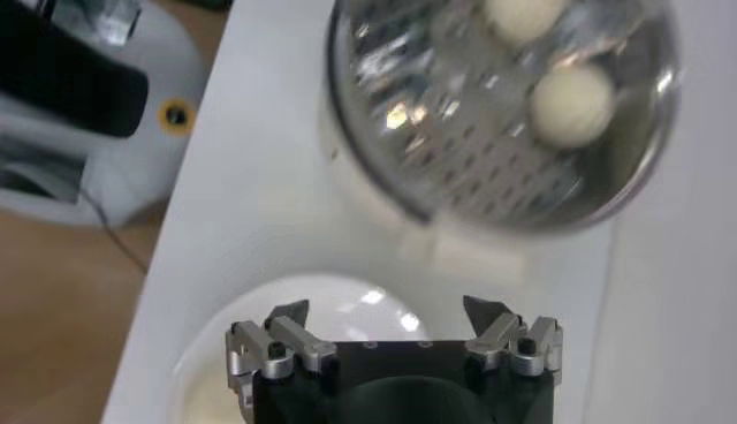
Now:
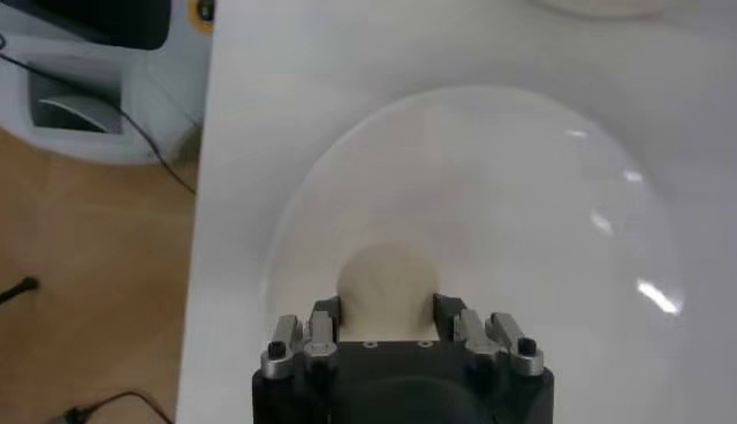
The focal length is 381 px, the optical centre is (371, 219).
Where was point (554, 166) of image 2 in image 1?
[374, 327]
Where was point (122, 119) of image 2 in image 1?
[77, 192]
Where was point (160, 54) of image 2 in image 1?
[127, 145]
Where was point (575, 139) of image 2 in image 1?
[388, 312]
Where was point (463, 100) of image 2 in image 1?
[318, 283]
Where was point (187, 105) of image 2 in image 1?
[141, 189]
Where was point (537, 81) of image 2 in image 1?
[373, 269]
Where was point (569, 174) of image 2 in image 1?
[383, 333]
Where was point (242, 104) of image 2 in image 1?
[175, 264]
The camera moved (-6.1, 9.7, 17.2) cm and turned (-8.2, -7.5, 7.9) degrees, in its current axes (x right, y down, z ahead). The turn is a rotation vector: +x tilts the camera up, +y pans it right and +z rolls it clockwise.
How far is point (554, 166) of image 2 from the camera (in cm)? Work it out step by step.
In image 1: (374, 327)
Lens distortion: small
With the camera's turn undone = (374, 327) rotated by (8.2, 7.5, -7.9) degrees = (434, 266)
Parallax in x = 434 - 554 = -120 px
Pixels from centre = 434 - 371 = 63 px
Depth = (focal length * move right - pixels from centre * move ahead) / parallax = (381 * (-6.1) - 63 * 17.2) / (-120) = (-2324.1 - 1083.6) / (-120) = -3407.7 / (-120) = 28.4 cm
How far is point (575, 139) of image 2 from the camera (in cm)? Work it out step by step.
In image 1: (388, 312)
Lens distortion: small
With the camera's turn undone = (388, 312) rotated by (8.2, 7.5, -7.9) degrees = (446, 250)
Parallax in x = 446 - 575 = -129 px
Pixels from centre = 446 - 371 = 75 px
Depth = (focal length * move right - pixels from centre * move ahead) / parallax = (381 * (-6.1) - 75 * 17.2) / (-129) = (-2324.1 - 1290) / (-129) = -3614.1 / (-129) = 28.0 cm
